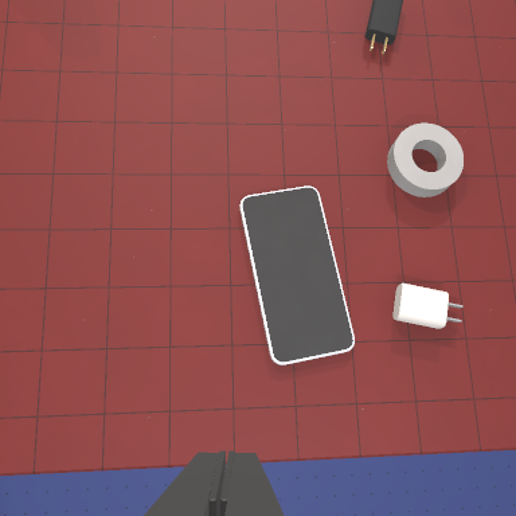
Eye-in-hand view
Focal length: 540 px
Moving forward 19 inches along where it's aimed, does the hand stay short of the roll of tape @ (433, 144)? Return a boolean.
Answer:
false
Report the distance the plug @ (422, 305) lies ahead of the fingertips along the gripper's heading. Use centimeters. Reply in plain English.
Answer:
Along where the gripper points, the separation between its tips and the plug @ (422, 305) is 30.2 centimeters.
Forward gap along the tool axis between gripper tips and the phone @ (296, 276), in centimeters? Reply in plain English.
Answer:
For the fingertips to be even with the phone @ (296, 276), the arm must advance 30.9 centimeters.
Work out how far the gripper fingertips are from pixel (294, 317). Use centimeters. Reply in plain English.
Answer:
Pixel (294, 317) lies roughly 30.1 centimeters from the fingertips.
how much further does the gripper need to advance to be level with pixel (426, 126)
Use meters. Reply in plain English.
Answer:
The fingertips would draw level with pixel (426, 126) after a forward move of 0.349 meters.
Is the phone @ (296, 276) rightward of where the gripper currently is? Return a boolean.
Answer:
true
